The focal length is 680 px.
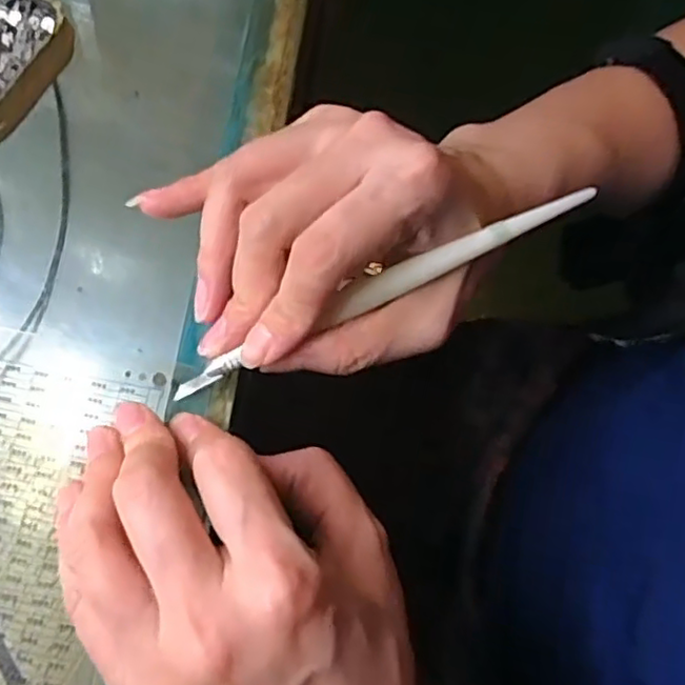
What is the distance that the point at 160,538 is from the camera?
0.175 metres

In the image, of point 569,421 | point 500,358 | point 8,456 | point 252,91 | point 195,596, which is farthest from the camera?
point 500,358

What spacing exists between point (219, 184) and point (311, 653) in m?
0.144

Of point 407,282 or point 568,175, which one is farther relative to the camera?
point 568,175

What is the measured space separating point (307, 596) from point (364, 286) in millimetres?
102

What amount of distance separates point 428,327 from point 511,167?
3.23 inches

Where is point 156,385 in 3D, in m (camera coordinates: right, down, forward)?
(-0.064, 0.015, 0.228)

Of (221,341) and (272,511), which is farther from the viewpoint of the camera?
(221,341)

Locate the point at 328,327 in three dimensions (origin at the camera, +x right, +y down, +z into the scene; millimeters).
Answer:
(-5, -5, 229)

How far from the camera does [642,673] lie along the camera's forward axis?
0.867 ft

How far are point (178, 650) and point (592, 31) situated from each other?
2190 millimetres

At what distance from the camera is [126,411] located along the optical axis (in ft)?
0.717

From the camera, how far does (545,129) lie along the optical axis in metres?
0.294

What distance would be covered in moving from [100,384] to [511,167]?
17.6 centimetres

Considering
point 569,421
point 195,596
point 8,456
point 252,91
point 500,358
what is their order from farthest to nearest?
point 500,358 > point 569,421 > point 252,91 > point 8,456 > point 195,596

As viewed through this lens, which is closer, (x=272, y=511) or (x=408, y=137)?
(x=272, y=511)

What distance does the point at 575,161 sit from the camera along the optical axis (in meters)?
0.289

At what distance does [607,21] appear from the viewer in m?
1.998

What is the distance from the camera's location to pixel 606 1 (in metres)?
1.943

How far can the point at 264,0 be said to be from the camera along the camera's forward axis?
28.8cm

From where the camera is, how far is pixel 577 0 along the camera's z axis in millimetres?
1946

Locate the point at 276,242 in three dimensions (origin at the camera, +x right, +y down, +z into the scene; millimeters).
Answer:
(-21, -31, 214)

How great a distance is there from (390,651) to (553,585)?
0.232 meters
